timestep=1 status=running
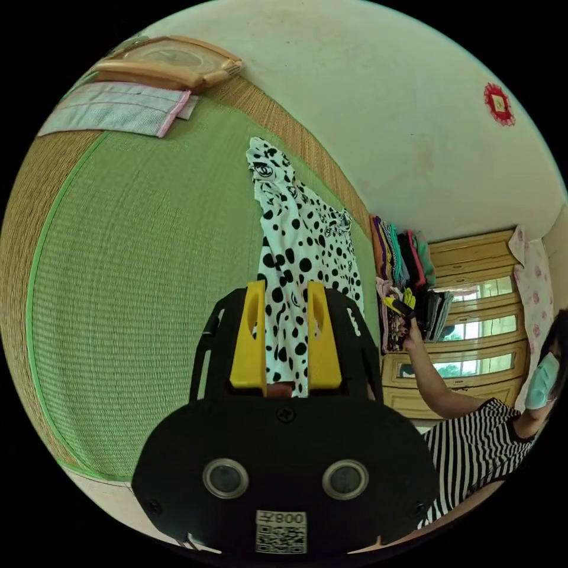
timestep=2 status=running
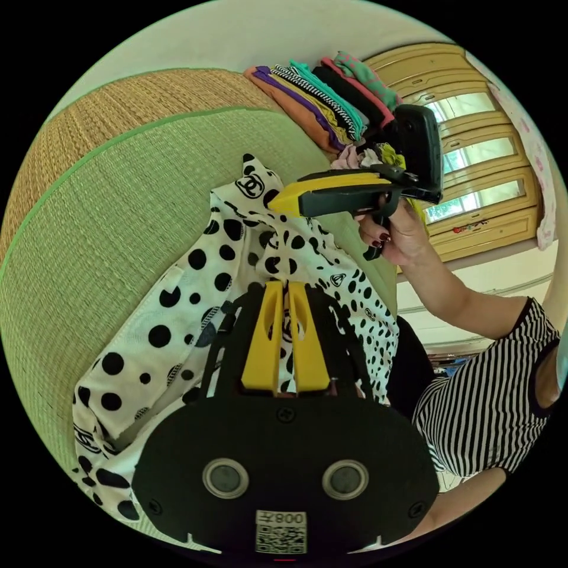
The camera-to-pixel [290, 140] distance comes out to 29.8 cm.
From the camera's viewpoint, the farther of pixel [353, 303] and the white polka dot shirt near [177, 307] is pixel [353, 303].
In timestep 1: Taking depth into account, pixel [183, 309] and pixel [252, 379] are 17.6 cm apart.
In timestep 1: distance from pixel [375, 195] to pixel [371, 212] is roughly 18.6 cm
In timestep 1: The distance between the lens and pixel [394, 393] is 135.7 cm.
